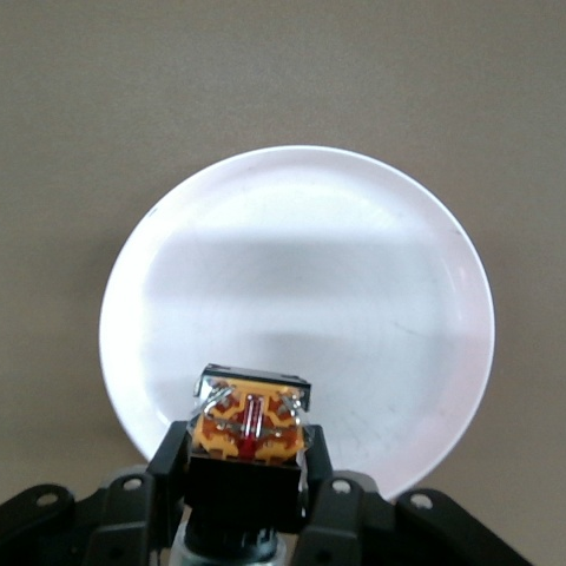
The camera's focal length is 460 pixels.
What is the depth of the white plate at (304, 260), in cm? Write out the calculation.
Real size ≈ 18.2 cm
Edges: (108, 281), (493, 344)
Size in the image = √((493 − 108)² + (344 − 281)²) = 390 px
Depth = focal length × real size / size in the image = 460 × 18.2 / 390 = 21.5 cm
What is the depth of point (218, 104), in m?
0.209
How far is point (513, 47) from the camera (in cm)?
20.7
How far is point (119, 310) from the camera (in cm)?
21.3
